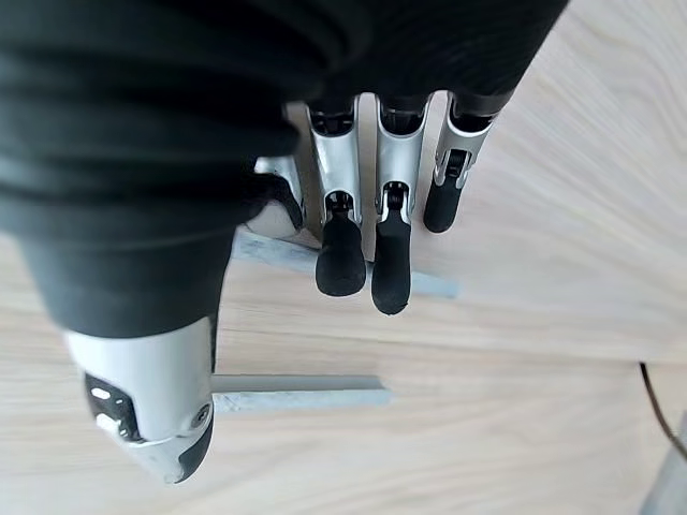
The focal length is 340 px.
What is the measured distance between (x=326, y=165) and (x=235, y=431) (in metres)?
0.134

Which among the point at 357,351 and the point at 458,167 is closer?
the point at 458,167

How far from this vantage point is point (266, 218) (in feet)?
0.388

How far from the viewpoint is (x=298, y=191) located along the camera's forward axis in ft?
0.432

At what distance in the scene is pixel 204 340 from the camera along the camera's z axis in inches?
2.67

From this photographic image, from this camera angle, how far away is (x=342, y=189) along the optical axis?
0.133 m

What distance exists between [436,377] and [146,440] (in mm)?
196

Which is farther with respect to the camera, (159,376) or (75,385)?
(75,385)

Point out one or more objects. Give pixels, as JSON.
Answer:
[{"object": "slim grey metal handle", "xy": [424, 283]}]

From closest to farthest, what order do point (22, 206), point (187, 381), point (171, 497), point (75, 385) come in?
point (22, 206), point (187, 381), point (75, 385), point (171, 497)

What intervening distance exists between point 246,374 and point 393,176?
4.40 inches

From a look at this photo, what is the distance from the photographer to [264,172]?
0.377 feet

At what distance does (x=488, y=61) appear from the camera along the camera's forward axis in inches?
2.69

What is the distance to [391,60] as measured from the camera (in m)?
0.064

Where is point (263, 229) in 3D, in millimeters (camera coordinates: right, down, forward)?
(-23, -16, 122)

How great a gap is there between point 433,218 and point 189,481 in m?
0.175

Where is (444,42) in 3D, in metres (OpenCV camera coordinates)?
(0.021, -0.042, 0.061)

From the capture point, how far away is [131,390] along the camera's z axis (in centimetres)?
6.1
